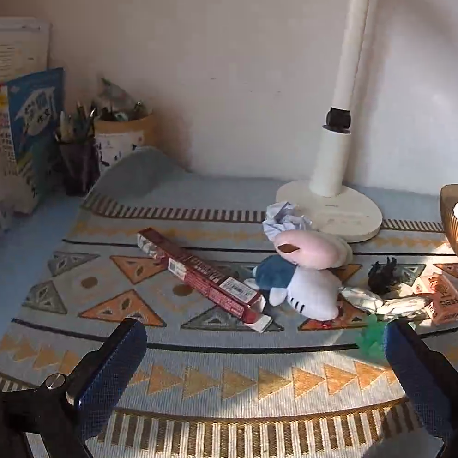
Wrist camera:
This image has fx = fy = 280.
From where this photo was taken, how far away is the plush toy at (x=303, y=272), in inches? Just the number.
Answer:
9.3
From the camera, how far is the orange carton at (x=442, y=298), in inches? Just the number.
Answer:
9.8
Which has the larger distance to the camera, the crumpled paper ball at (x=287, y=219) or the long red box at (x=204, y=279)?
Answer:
crumpled paper ball
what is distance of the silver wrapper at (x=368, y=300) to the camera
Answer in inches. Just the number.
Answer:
8.9
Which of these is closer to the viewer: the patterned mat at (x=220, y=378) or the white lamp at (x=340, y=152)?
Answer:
patterned mat
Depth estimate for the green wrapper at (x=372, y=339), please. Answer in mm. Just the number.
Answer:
215
